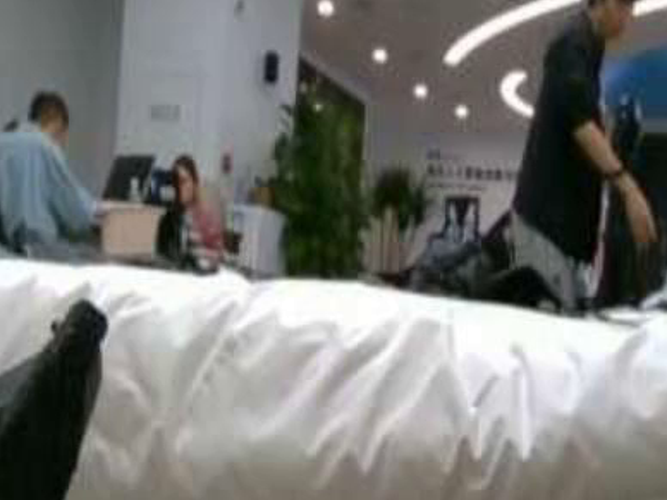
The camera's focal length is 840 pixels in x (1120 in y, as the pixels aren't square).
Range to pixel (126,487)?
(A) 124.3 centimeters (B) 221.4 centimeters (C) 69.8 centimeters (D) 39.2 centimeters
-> (C)
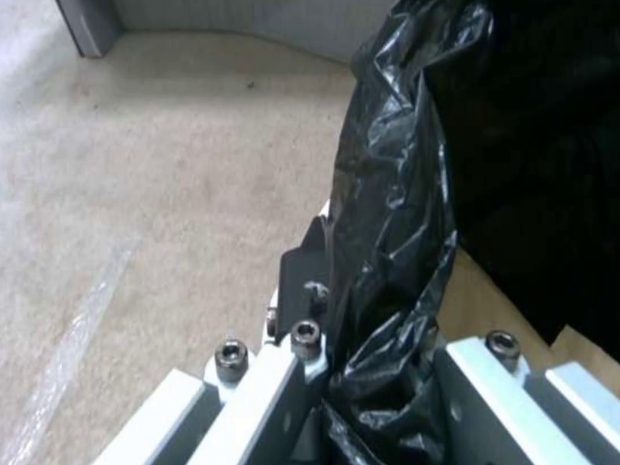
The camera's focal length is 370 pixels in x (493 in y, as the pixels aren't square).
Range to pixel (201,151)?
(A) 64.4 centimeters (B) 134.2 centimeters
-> (A)
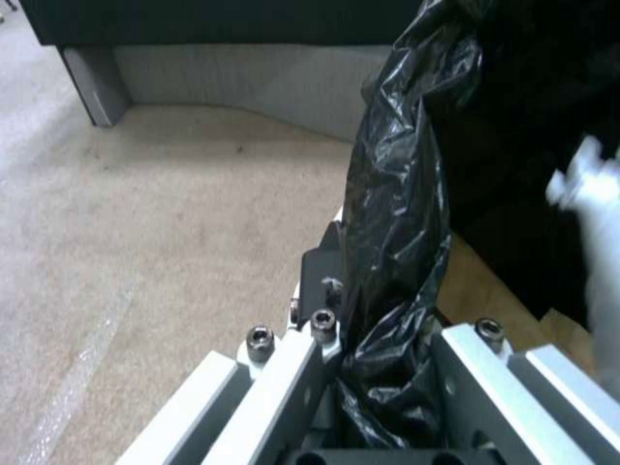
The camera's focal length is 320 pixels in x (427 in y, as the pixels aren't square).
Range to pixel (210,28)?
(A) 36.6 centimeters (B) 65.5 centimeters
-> (B)
